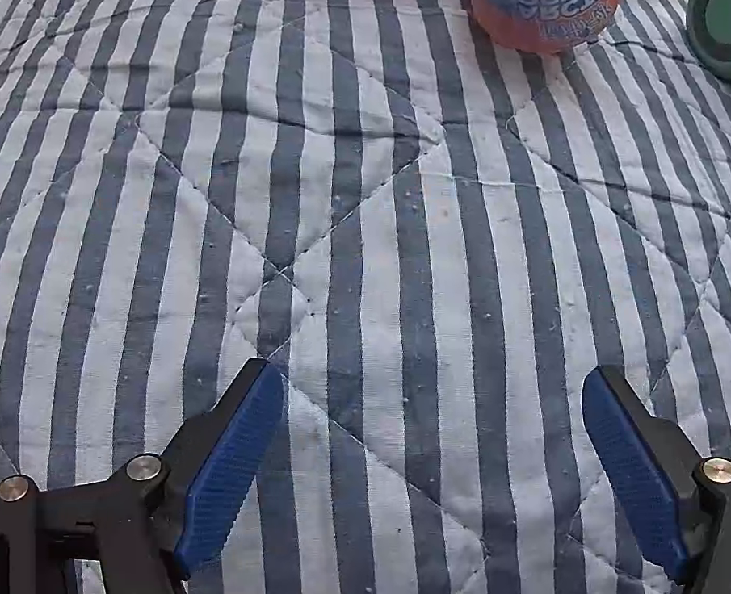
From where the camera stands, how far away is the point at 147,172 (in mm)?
160

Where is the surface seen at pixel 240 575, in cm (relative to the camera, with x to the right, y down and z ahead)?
(-3.7, 7.7, 12.0)

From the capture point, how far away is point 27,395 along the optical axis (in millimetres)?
127

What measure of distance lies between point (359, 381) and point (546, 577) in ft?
0.27

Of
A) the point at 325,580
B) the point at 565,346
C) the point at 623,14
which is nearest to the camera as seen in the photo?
the point at 325,580

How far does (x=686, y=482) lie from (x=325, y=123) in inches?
6.23

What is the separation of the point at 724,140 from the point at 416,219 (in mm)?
175

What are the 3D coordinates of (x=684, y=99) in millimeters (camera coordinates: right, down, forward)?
(164, -100, 204)

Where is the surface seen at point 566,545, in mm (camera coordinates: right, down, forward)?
(57, 78, 129)

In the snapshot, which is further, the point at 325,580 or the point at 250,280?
the point at 250,280

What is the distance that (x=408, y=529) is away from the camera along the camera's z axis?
0.423 feet

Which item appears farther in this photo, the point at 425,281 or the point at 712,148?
the point at 712,148

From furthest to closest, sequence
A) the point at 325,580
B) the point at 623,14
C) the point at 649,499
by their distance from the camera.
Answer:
the point at 623,14
the point at 325,580
the point at 649,499

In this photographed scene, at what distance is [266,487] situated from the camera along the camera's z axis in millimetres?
130

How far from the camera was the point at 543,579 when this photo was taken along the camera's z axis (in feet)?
0.41

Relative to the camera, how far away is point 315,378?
0.14m

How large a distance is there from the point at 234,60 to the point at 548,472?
0.19 metres

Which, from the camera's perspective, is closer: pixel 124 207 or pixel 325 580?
pixel 325 580

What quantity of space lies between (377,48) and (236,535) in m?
0.19

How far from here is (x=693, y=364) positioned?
0.494ft

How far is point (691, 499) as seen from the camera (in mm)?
63

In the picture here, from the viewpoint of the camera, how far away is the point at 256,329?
0.15m

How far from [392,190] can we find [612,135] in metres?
0.10
